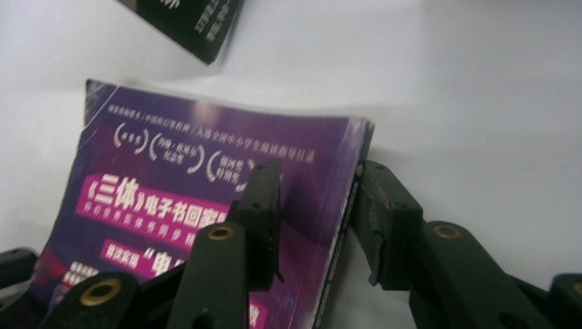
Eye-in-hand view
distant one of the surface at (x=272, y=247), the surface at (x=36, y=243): The surface at (x=36, y=243)
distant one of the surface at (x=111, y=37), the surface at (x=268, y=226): The surface at (x=111, y=37)
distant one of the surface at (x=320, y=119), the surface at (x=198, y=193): The surface at (x=198, y=193)
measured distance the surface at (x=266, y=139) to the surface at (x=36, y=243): 0.23 m
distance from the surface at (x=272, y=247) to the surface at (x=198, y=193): 0.07 m
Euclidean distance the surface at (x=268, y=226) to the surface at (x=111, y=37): 0.24 m
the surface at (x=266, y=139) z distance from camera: 0.11 m
